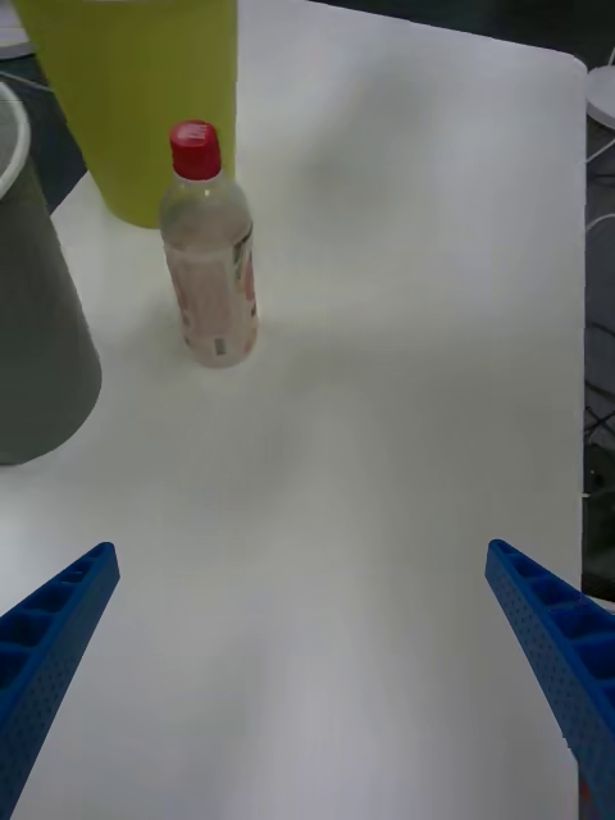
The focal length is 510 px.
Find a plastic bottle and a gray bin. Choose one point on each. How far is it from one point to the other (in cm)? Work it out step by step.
Plastic bottle: at (210, 249), depth: about 35.5 cm
Gray bin: at (32, 345), depth: about 33.7 cm
Difference across the image: about 13.6 cm
Depth difference = 35.5 - 33.7 = 1.8 cm
Distance = sqrt(difference across the image^2 + depth difference^2) = sqrt(13.6^2 + 1.8^2) = 13.7 cm
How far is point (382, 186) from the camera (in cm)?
62.5
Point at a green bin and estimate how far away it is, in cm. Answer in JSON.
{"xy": [140, 101], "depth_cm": 43.2}
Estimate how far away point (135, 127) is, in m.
0.453
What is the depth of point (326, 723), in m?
0.340
